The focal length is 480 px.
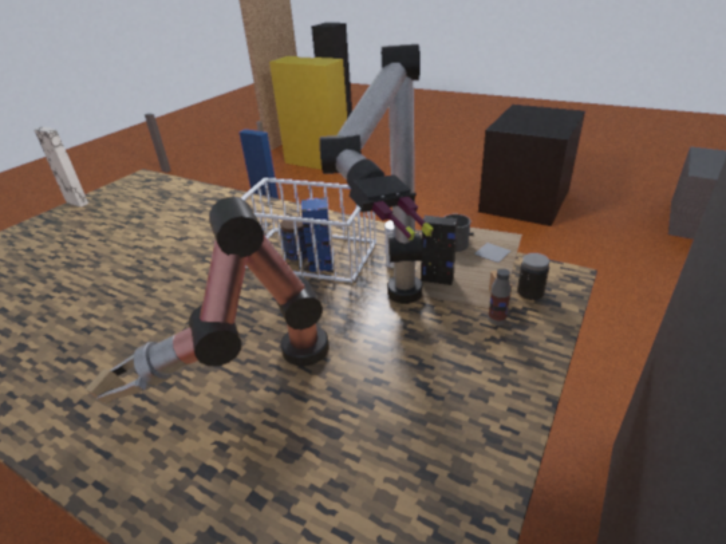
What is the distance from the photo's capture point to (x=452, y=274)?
50.69 inches

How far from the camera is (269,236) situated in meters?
1.590

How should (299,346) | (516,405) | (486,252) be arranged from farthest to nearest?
1. (486,252)
2. (299,346)
3. (516,405)

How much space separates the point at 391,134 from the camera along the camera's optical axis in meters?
1.072

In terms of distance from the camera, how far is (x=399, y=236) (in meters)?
1.168

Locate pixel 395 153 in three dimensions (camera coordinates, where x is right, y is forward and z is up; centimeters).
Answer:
(7.5, 108.3, 27.0)

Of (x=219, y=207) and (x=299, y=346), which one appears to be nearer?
(x=219, y=207)

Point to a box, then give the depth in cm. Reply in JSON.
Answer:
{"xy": [320, 233], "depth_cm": 134.0}

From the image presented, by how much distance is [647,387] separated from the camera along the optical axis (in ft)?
4.102

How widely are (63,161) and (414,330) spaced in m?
1.488

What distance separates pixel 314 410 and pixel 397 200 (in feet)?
1.524

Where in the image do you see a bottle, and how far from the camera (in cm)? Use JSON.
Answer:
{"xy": [500, 298], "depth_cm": 112.1}

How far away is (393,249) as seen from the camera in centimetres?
117.2

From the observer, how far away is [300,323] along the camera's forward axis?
40.44 inches

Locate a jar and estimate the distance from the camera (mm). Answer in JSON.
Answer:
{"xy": [533, 276], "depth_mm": 1194}

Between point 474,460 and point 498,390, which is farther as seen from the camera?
point 498,390

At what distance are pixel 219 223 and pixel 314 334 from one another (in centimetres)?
35.5

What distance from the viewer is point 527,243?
109.34 inches

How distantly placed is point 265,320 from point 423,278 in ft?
1.461

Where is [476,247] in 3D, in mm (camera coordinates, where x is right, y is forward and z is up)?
(351, 1467, 77)
